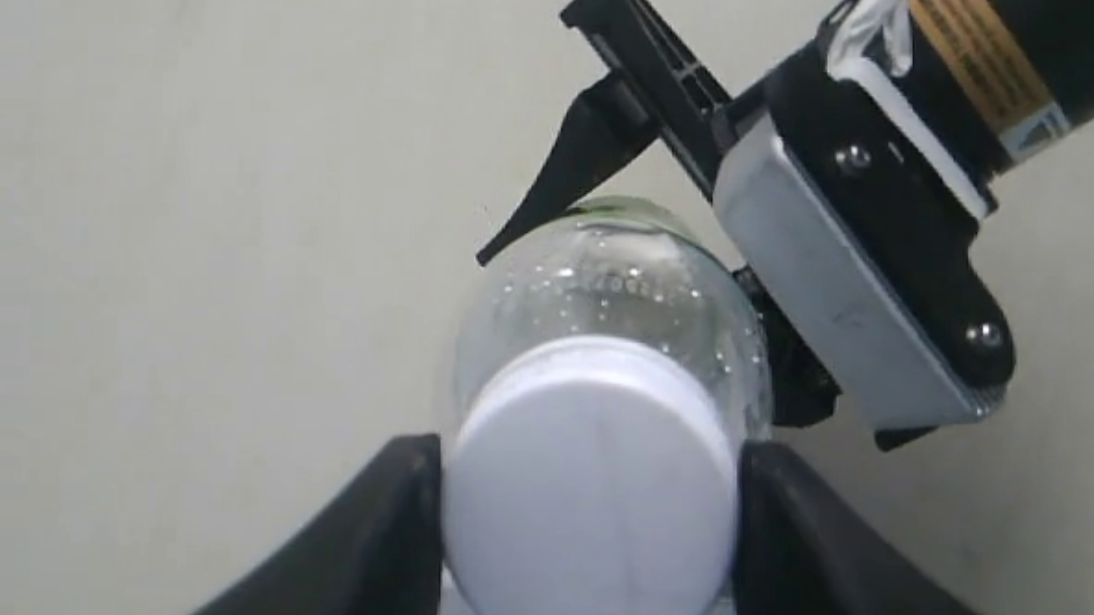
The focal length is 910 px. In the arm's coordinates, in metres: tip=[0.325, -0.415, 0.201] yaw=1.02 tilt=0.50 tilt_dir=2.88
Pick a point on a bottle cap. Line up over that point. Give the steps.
Bottle cap: pixel (591, 519)
Spot straight below the gripper: (685, 420)
Offset right in the picture ≈ 0.002 m
Offset up in the picture ≈ 0.001 m
Picture right, in the arm's axes = (cos(yaw), sin(yaw)) = (cos(1.02), sin(1.02)) = (0.523, 0.852)
Picture up, in the arm's axes = (-sin(yaw), cos(yaw)) = (-0.852, 0.523)
Move = offset right * picture right + offset up * picture up = 0.002 * (0.523, 0.852) + 0.001 * (-0.852, 0.523) = (0.000, 0.002) m
Goal = tip + move = (0.325, -0.415) + (0.000, 0.002) = (0.325, -0.413) m
Distance to move = sqrt(0.000^2 + 0.002^2) = 0.002 m
Lined up before the move (within 0.02 m)? 0.002 < 0.02, so yes
